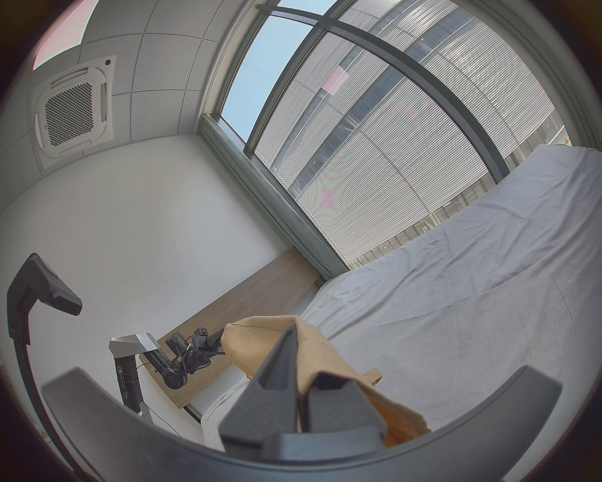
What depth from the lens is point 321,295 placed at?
4.209ft

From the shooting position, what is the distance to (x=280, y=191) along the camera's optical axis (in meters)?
1.555

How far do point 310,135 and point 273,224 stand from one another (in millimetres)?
903

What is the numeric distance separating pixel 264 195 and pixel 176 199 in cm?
82.5

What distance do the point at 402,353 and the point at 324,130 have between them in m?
1.441

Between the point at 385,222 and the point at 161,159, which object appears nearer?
the point at 385,222

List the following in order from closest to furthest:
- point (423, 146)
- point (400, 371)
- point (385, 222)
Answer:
point (400, 371)
point (423, 146)
point (385, 222)

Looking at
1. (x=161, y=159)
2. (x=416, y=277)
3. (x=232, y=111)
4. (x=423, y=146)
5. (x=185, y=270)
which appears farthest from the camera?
(x=232, y=111)

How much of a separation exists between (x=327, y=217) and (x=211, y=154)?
1644 millimetres

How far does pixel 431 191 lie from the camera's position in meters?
0.872

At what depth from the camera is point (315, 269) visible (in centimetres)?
156.9

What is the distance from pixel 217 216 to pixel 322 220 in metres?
0.970

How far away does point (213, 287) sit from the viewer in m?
1.058

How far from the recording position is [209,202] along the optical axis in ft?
4.604

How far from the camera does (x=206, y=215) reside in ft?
4.340

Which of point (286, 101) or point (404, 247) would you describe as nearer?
point (404, 247)

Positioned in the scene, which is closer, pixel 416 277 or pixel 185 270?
pixel 416 277

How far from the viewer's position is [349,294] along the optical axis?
95.1 centimetres

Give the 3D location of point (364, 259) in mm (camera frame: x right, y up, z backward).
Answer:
(546, -152, -1336)

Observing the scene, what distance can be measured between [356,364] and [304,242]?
111.2 centimetres

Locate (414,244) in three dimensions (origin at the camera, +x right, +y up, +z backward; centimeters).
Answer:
(68.3, -2.0, -85.0)

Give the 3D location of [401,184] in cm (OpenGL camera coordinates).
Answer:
(70.0, 39.2, -98.1)

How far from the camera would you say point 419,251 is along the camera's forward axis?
0.743 m
